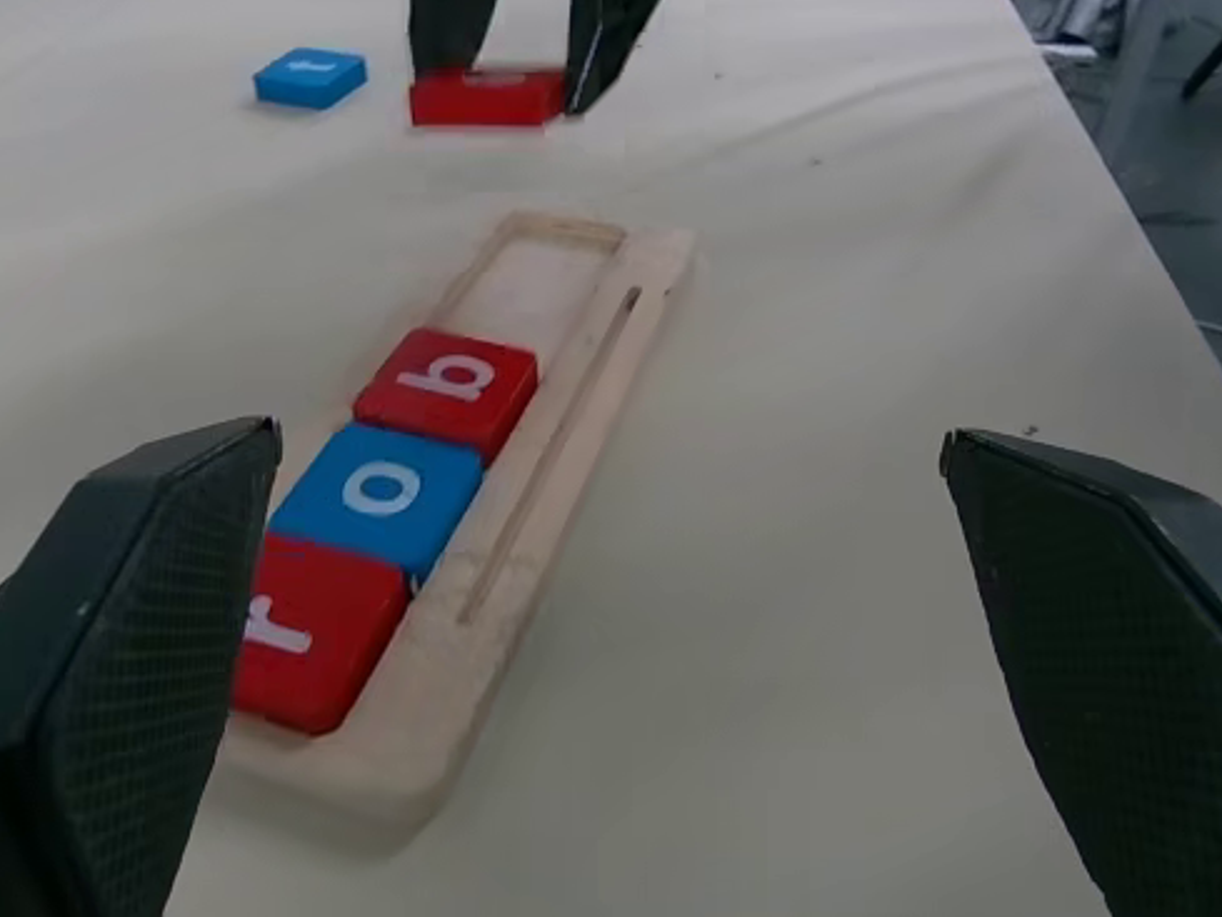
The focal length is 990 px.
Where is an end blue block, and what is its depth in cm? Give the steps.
Position in the image: (308, 78)
Opposite edges: (261, 72), (360, 84)
Size in the image = √((360 − 261)² + (84 − 72)²) = 100 px
Real size ≈ 3.7 cm
Depth = focal length × real size / size in the image = 990 × 3.7 / 100 = 36.6 cm
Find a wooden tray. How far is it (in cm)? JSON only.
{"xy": [571, 291], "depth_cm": 25.9}
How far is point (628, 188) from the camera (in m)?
0.31
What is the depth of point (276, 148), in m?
0.34
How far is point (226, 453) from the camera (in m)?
0.09
